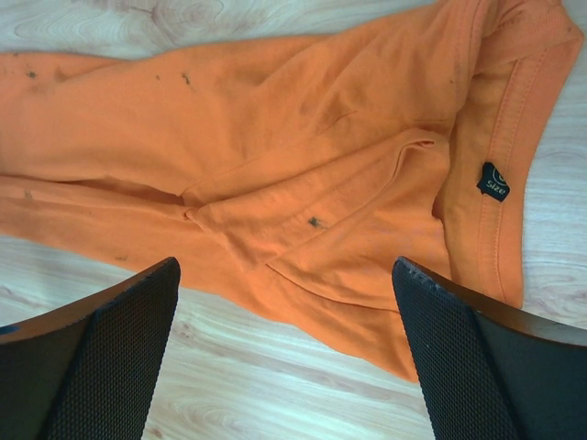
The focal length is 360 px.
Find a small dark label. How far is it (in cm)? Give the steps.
Position in the image: (492, 183)
Endpoints: (488, 195), (499, 172)
Size in the image = sqrt((499 - 488)^2 + (195 - 172)^2) = 25 px
Actual size ≈ 1.3 cm
Depth = focal length * actual size / size in the image = 360 * 1.3 / 25 = 18.7 cm
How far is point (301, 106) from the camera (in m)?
0.218
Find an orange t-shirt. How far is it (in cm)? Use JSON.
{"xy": [288, 164], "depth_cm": 23.9}
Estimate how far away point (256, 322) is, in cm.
30.4
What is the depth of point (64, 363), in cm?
7.3
